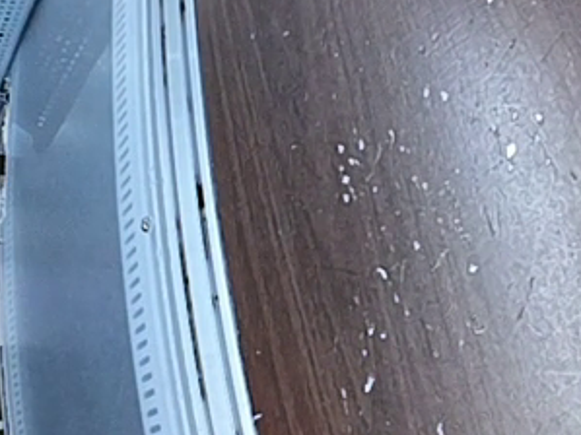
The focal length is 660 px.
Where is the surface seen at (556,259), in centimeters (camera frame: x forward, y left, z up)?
(20.2, -8.6, -1.4)

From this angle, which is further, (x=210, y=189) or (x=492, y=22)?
(x=210, y=189)

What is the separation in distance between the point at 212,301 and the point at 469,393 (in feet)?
0.59

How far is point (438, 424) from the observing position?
0.774 feet

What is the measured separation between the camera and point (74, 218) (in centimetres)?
56.8

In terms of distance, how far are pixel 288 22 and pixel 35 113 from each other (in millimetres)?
494

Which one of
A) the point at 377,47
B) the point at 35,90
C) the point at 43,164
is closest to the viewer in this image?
the point at 377,47

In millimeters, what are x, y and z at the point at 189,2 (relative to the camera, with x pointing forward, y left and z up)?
(442, 74, 148)

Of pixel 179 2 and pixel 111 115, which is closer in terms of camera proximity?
pixel 179 2

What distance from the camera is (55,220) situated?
0.62 metres

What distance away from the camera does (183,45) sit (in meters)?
0.44

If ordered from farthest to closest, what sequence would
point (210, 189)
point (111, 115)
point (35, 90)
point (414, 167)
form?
point (35, 90)
point (111, 115)
point (210, 189)
point (414, 167)

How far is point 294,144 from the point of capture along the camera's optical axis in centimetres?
32.4

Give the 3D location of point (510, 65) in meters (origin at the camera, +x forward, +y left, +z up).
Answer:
(0.224, -0.078, 0.055)

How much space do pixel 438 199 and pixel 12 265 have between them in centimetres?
64.1

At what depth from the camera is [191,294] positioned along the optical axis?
0.39 meters

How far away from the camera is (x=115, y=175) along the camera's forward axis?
50.0cm

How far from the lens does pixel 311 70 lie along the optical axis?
319mm

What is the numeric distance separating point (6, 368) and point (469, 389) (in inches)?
26.81

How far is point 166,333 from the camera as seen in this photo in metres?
0.41

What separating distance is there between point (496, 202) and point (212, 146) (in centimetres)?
20.7

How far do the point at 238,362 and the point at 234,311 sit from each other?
2.7 cm
